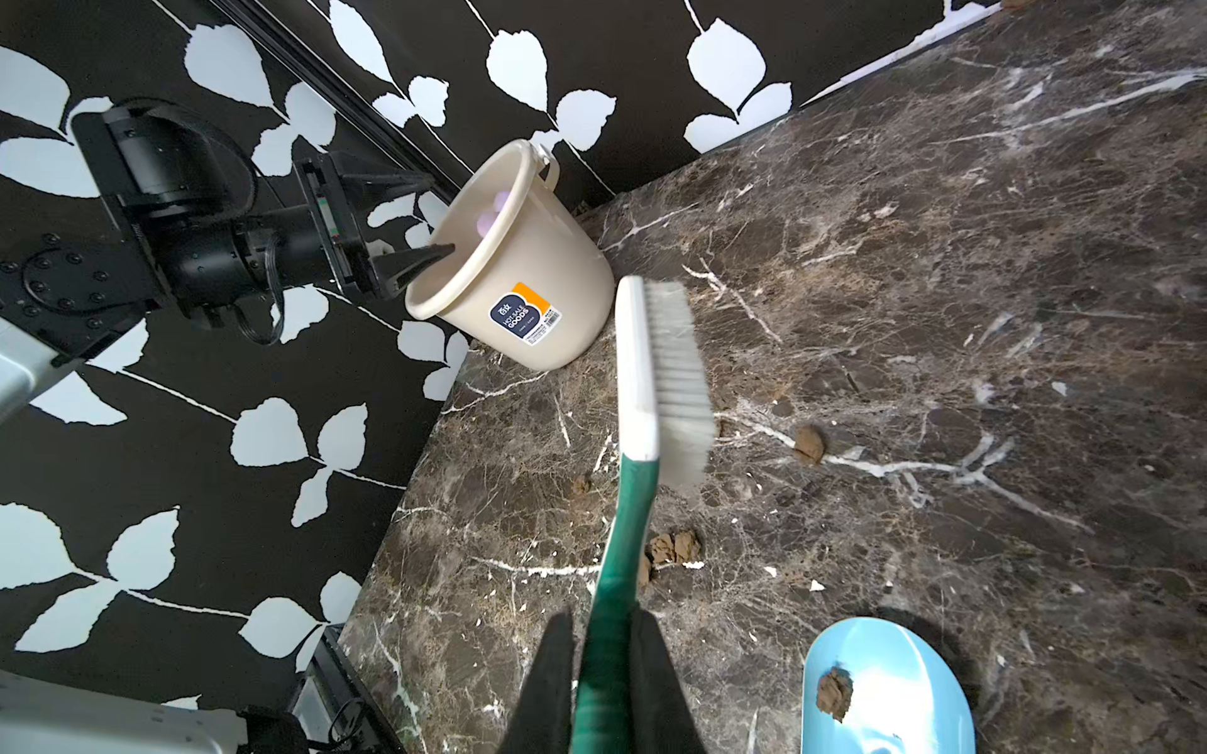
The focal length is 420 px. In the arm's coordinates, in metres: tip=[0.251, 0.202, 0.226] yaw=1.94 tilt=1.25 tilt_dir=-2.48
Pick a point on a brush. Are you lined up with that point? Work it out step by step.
Brush: pixel (668, 428)
Going straight down, the gripper lands at: (600, 628)
Gap right in the image ≈ 0.019 m
Gap up in the image ≈ 0.046 m
Image right, in the arm's axes = (cos(yaw), sin(yaw)) = (cos(1.94), sin(1.94)) = (-0.361, 0.933)
Image up, in the arm's axes = (-sin(yaw), cos(yaw)) = (-0.933, -0.361)
Move = gap right × image right + gap up × image up = 0.019 × (-0.361, 0.933) + 0.046 × (-0.933, -0.361) = (-0.050, 0.001) m
Target = tip + move = (0.251, 0.202) + (-0.050, 0.001) = (0.201, 0.203) m
Length of the move = √((-0.050)² + 0.001²) = 0.050 m
Lined up (within 0.02 m)? 0.050 ≥ 0.02, so no
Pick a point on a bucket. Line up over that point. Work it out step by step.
Bucket: pixel (522, 286)
Going straight down, the gripper lands at: (600, 628)
Gap right in the image ≈ -0.173 m
Gap up in the image ≈ 0.324 m
Image right, in the arm's axes = (cos(yaw), sin(yaw)) = (cos(1.94), sin(1.94)) = (-0.361, 0.933)
Image up, in the arm's axes = (-sin(yaw), cos(yaw)) = (-0.933, -0.361)
Move = gap right × image right + gap up × image up = -0.173 × (-0.361, 0.933) + 0.324 × (-0.933, -0.361) = (-0.240, -0.278) m
Target = tip + move = (0.251, 0.202) + (-0.240, -0.278) = (0.011, -0.076) m
Length of the move = √((-0.240)² + (-0.278)²) = 0.367 m
Lined up before the move (within 0.02 m)? 0.367 ≥ 0.02, so no
